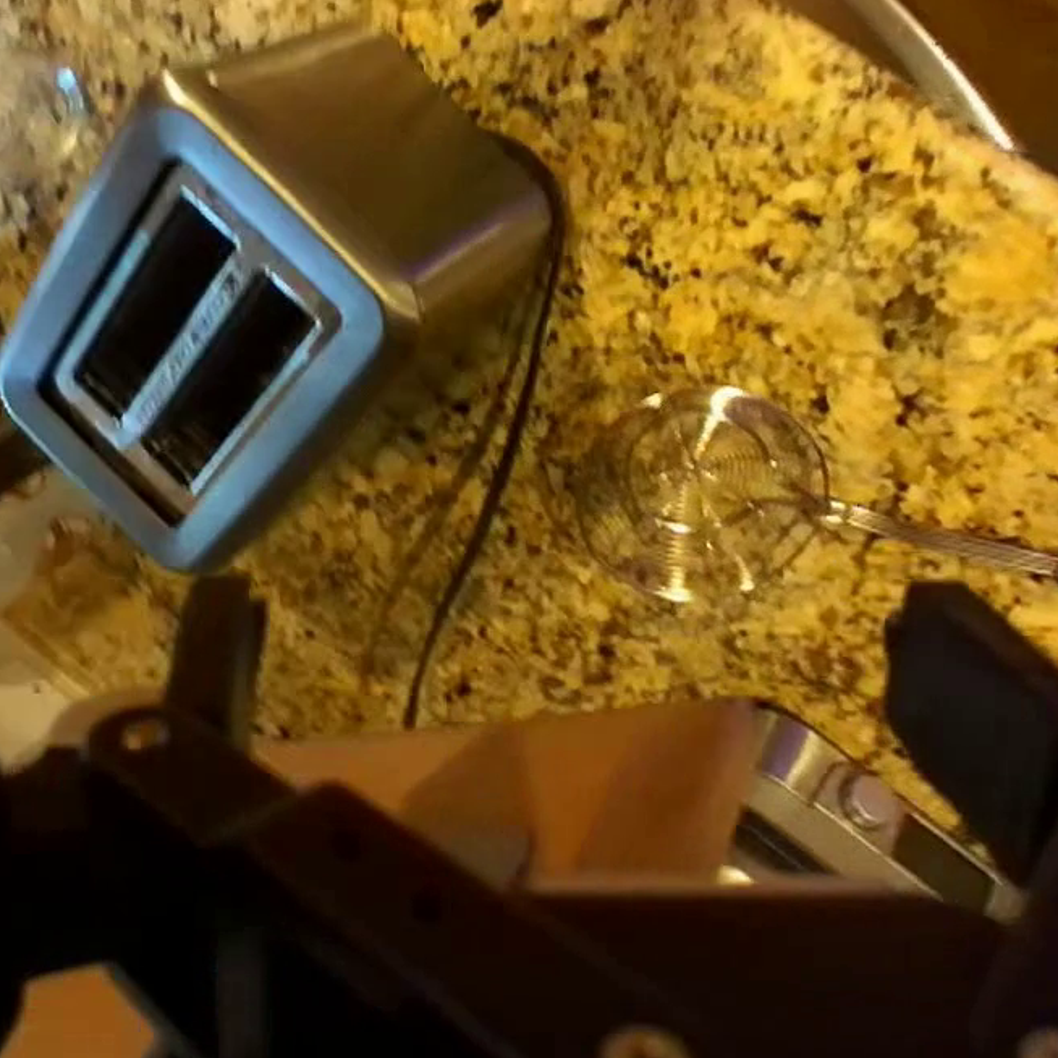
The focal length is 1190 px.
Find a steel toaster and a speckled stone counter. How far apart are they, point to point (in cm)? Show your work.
Steel toaster: pixel (300, 222), depth: about 55.6 cm
Speckled stone counter: pixel (769, 222), depth: about 64.4 cm
Offset across the image: about 25.1 cm
Depth offset = 64.4 - 55.6 = 8.8 cm
Distance = sqrt(offset across the image^2 + depth offset^2) = sqrt(25.1^2 + 8.8^2) = 26.6 cm
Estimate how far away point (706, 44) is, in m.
0.62
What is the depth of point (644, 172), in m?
0.67
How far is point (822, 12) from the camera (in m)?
0.63
